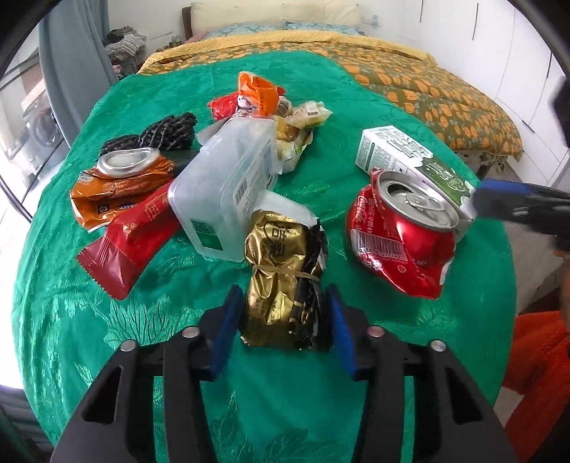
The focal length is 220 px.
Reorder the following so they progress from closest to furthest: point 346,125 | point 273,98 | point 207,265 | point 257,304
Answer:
1. point 257,304
2. point 207,265
3. point 273,98
4. point 346,125

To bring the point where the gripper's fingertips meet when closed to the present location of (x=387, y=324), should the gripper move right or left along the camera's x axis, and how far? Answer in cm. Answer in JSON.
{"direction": "right", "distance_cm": 6.2}

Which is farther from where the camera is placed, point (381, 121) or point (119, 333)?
point (381, 121)

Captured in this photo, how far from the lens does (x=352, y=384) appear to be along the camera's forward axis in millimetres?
96

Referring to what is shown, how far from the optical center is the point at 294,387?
9.8 centimetres

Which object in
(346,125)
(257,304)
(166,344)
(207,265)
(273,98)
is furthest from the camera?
(346,125)

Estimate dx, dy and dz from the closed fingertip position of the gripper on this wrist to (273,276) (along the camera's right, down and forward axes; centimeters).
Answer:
(-0.5, -1.6, -2.7)

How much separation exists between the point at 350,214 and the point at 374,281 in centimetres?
4.6

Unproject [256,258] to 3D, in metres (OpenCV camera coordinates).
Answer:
(-0.014, 0.010, 0.107)

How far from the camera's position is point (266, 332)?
0.099m

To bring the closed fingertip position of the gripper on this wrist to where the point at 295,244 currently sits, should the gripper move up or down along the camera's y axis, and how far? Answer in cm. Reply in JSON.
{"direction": "up", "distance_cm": 3.2}

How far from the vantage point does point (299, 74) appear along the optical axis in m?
0.371

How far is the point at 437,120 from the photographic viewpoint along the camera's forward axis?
1.440 feet

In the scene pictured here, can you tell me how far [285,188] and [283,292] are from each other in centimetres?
10.0

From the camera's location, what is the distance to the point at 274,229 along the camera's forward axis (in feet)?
0.354

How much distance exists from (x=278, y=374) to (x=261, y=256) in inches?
2.58

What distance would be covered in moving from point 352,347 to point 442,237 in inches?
2.63

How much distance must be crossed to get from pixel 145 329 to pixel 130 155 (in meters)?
0.136

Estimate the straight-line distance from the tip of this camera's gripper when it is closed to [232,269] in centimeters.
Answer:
3.6

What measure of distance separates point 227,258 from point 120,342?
10.0 cm

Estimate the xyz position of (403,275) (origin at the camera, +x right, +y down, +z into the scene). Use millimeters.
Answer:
(62, 19, 100)

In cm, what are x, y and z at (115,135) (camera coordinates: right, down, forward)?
(-29.4, -17.9, 26.5)

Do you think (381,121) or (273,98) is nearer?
(273,98)

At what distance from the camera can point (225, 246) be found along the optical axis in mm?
119

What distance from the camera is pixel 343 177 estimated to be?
0.185 metres

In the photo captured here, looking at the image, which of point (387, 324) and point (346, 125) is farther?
point (346, 125)

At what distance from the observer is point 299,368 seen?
10.4 cm
